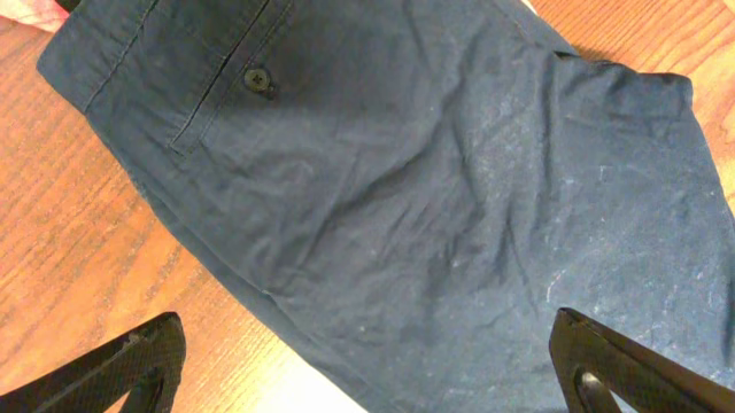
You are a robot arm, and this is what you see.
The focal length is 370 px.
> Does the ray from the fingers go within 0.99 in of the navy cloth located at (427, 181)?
no
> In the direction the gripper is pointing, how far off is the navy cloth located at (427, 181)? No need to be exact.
The navy cloth located at (427, 181) is 16 cm ahead.
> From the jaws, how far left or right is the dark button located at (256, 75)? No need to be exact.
That's 7 cm left.
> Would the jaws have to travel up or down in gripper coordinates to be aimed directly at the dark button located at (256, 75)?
For pointing at the dark button located at (256, 75), the required vertical shift in gripper coordinates is up.
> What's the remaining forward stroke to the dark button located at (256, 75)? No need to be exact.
Estimated 18 cm.
